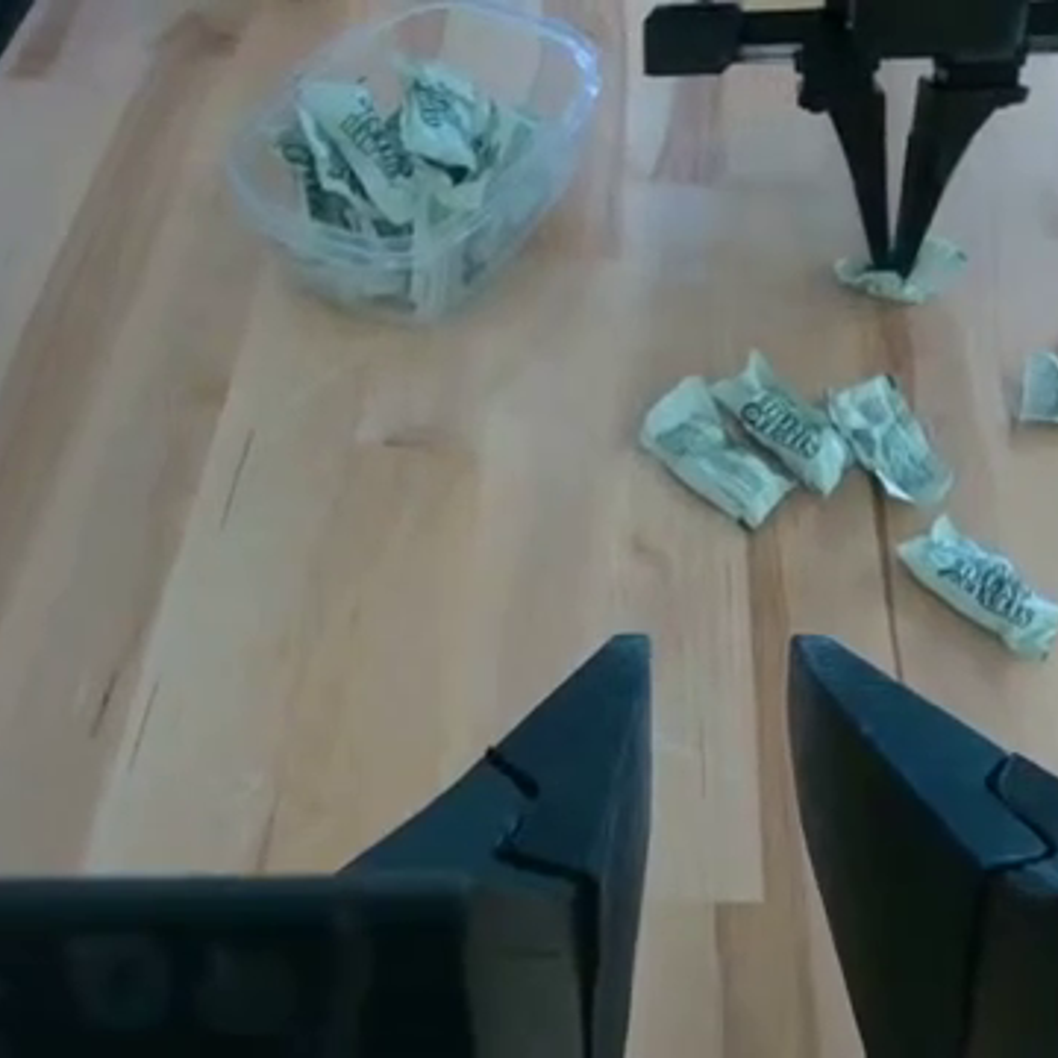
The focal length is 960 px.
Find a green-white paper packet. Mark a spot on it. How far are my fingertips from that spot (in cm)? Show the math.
Where the fingertips would meet: at (741, 689), depth ≈ 10.9 cm
Green-white paper packet: at (965, 571), depth ≈ 30.2 cm
Forward = object depth - fingertip depth = 30.2 - 10.9 = 19.3 cm
Right of the fingertips ≈ 9.0 cm
Down from the fingertips ≈ -0.4 cm
Straight-line distance = sqrt(forward^2 + right^2 + down^2) = sqrt(19.3^2 + 9.0^2 + (-0.4)^2) = 21.3 cm
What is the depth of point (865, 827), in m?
0.087
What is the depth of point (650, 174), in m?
0.401
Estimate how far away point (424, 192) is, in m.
0.318
